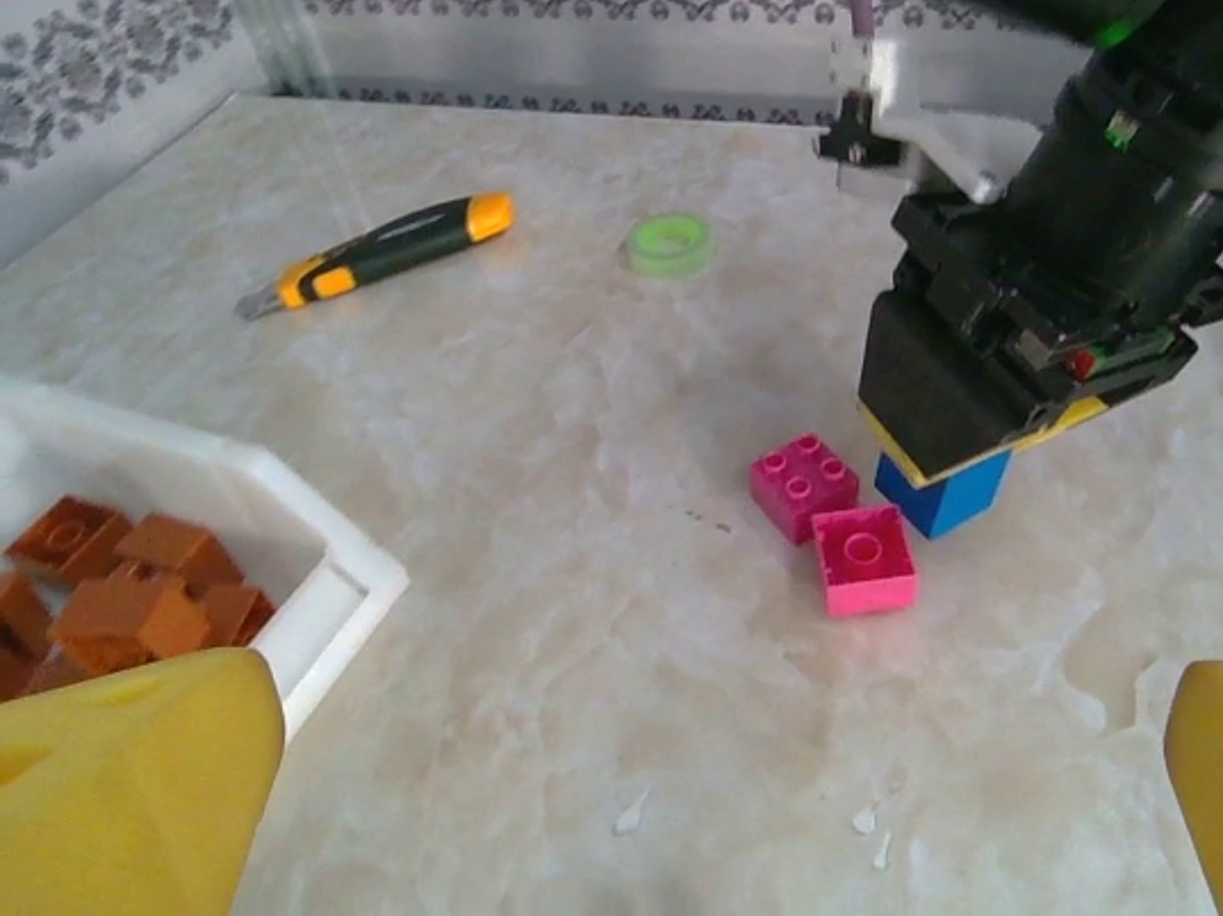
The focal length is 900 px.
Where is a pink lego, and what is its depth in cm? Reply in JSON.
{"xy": [802, 481], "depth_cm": 34.1}
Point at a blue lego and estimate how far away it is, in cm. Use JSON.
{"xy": [939, 506], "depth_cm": 31.3}
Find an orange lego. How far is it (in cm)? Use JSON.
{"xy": [69, 545], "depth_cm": 34.7}
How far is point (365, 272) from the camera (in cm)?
48.8
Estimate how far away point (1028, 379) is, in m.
0.244
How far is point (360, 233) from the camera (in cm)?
53.8
